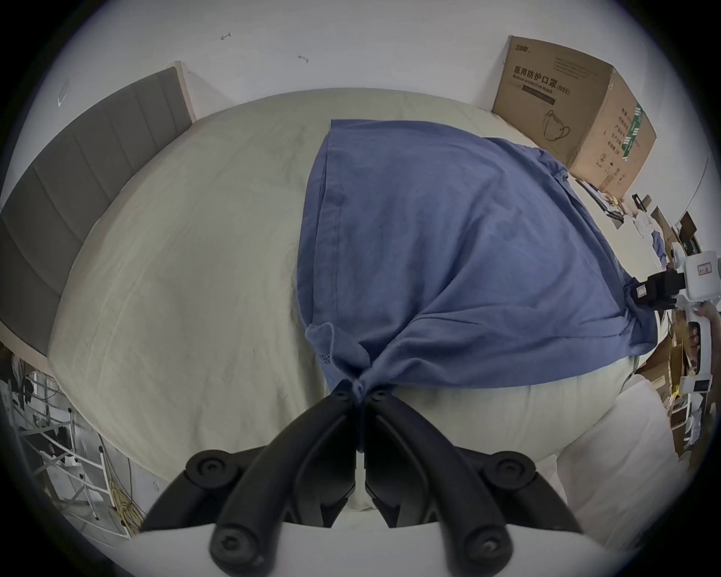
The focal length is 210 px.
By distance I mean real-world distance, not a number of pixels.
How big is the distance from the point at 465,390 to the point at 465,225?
0.584ft

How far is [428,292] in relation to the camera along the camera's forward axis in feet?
0.621

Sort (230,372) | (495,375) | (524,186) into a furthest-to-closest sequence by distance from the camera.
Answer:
1. (524,186)
2. (495,375)
3. (230,372)

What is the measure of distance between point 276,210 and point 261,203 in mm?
28

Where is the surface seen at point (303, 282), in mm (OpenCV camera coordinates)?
(-49, -6, 175)

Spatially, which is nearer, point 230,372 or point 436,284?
point 230,372

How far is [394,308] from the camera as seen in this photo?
17.7 cm

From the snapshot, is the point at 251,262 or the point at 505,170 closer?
the point at 251,262

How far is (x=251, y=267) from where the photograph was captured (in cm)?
17.7

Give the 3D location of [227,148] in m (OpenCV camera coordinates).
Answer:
(-0.274, -0.290, 0.319)

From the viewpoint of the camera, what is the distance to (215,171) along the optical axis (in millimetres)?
269

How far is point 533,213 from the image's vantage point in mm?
241

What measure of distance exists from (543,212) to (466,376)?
0.947 ft

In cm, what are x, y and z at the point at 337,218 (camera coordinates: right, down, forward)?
(-2.4, -7.2, 20.8)

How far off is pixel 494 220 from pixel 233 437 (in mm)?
351

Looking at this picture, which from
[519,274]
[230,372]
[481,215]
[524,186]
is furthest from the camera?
[524,186]

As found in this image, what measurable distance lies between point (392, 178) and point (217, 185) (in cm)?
25.3

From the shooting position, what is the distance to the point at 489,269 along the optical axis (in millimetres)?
197

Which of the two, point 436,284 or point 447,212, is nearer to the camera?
point 436,284

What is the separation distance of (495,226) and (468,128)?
40.4 centimetres

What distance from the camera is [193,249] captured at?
0.188 m

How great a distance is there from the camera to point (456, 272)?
0.199 meters

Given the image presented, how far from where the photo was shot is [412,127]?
0.339m
